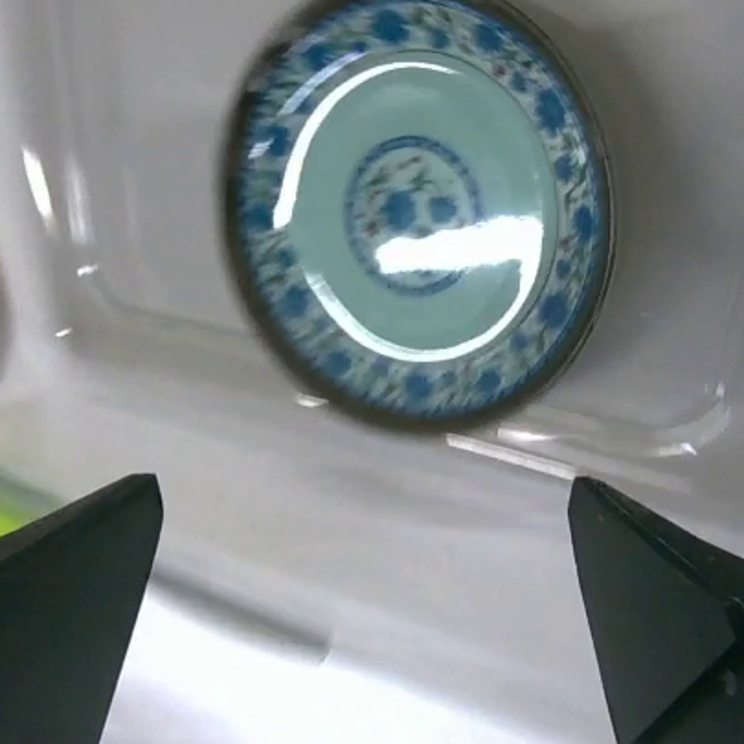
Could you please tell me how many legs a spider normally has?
Eight legs.
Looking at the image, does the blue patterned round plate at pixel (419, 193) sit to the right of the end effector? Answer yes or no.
Yes.
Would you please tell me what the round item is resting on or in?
The plate is resting in a shiny, whitish tray or basin.
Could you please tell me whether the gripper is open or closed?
It is open.
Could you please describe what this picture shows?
A round plate with a blue floral pattern sits in a pale, glossy tray or basin, with two dark gripper fingers visible at the lower edges of the view.
